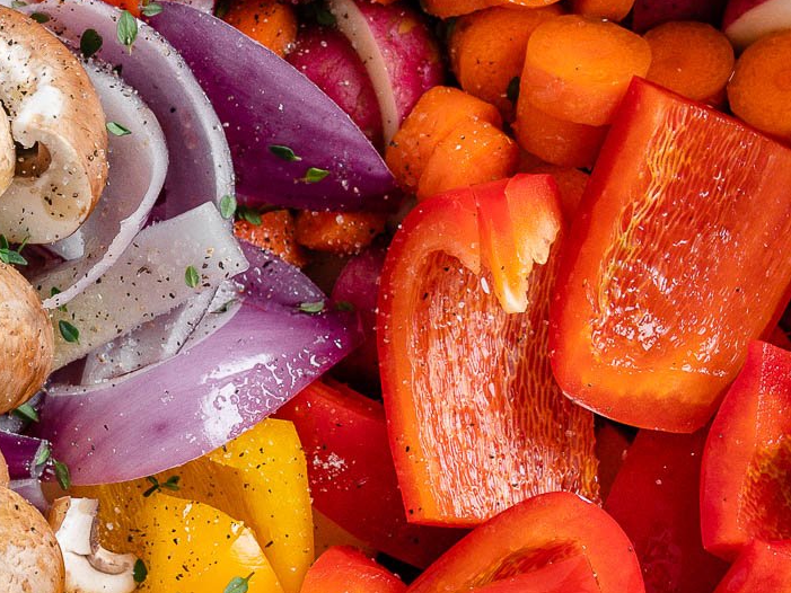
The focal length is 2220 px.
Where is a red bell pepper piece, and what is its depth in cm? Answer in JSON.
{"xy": [679, 259], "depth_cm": 34.2}
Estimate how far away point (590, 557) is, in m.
0.323
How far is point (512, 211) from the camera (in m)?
0.339
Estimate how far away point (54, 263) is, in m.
0.349
